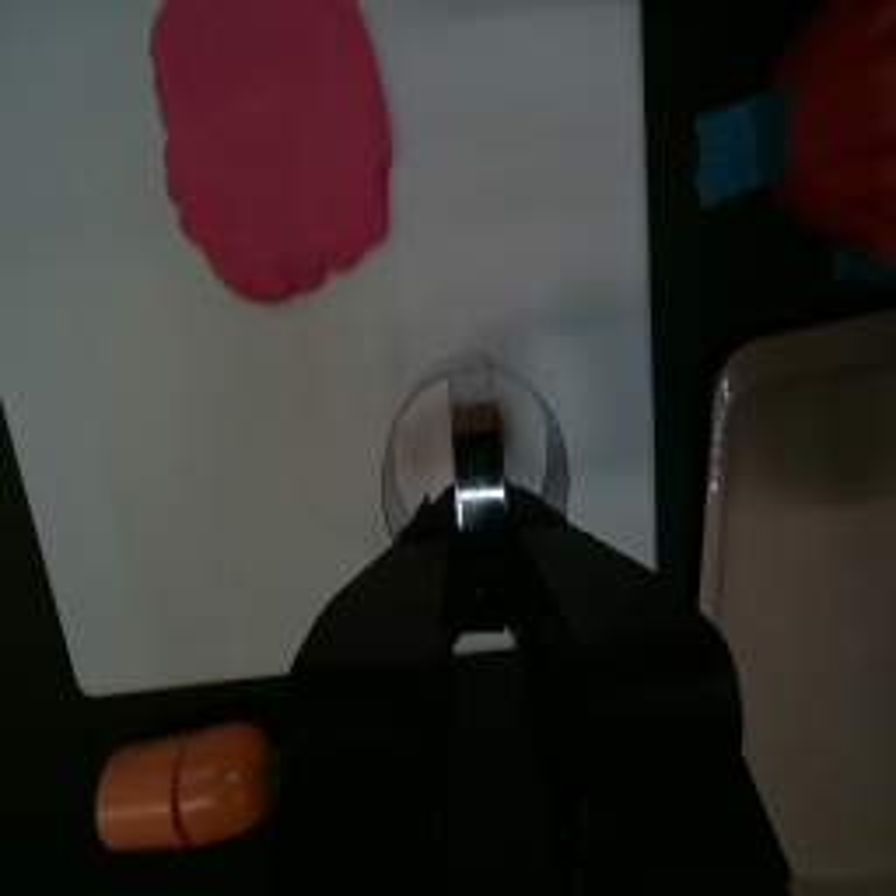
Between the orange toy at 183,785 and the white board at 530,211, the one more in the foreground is the white board.
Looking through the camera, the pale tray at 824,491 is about 23 cm away.
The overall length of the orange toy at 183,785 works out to 8 cm.
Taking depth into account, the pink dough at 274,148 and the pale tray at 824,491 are 24 cm apart.
